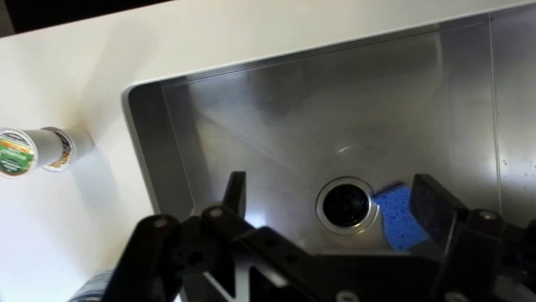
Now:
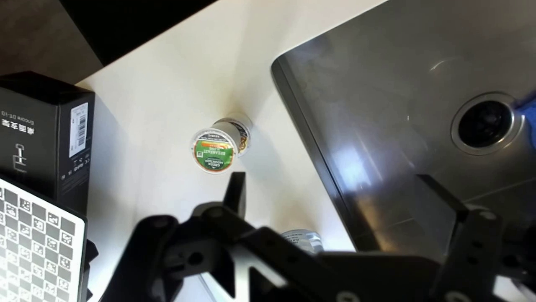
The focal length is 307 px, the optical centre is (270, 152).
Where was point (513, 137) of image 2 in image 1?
[368, 224]
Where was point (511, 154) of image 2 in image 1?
[367, 240]
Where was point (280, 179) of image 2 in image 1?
[112, 209]
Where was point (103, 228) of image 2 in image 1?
out of view
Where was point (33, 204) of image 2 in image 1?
out of view
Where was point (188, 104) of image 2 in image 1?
[31, 108]
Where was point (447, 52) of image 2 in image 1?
[318, 132]
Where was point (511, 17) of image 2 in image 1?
[371, 116]
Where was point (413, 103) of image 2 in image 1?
[285, 170]
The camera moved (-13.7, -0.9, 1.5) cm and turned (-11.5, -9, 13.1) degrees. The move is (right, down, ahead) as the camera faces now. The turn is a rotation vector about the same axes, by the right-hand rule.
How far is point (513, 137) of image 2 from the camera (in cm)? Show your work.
Match in image 1: (368, 224)
Lens distortion: small
With the camera's turn undone = (368, 224) rotated by (11.5, 9, -13.1) degrees = (429, 134)
Shift in x = 429 − 513 = -84 px
Pixels from centre = 429 − 270 = 159 px
Depth = (focal length × move right − pixels from centre × move ahead) / shift = (307 × (-13.7) − 159 × 1.5) / (-84) = (-4205.9 − 238.5) / (-84) = -4444.4 / (-84) = 52.9 cm
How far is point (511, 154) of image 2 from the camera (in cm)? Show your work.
Match in image 1: (367, 240)
Lens distortion: small
With the camera's turn undone = (367, 240) rotated by (11.5, 9, -13.1) degrees = (431, 150)
Shift in x = 431 − 511 = -80 px
Pixels from centre = 431 − 270 = 161 px
Depth = (focal length × move right − pixels from centre × move ahead) / shift = (307 × (-13.7) − 161 × 1.5) / (-80) = (-4205.9 − 241.5) / (-80) = -4447.4 / (-80) = 55.6 cm
